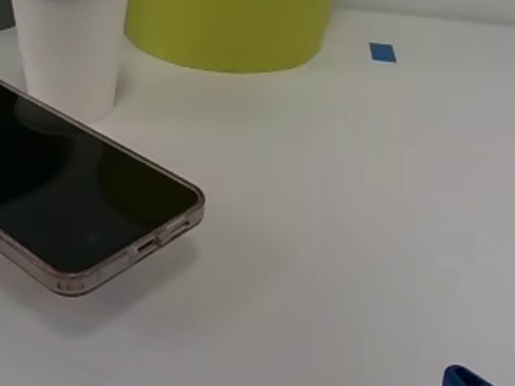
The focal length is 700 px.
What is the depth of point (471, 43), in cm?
58.7
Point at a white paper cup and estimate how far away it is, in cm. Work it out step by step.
Position in the image: (71, 27)
Endpoints: (19, 29), (120, 45)
Size in the image = sqrt((120 - 19)**2 + (45 - 29)**2) = 102 px
Physical size ~ 5.8 cm
Depth = focal length * physical size / size in the image = 700 * 5.8 / 102 = 39.8 cm
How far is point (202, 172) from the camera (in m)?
0.381
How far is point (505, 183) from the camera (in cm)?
39.4
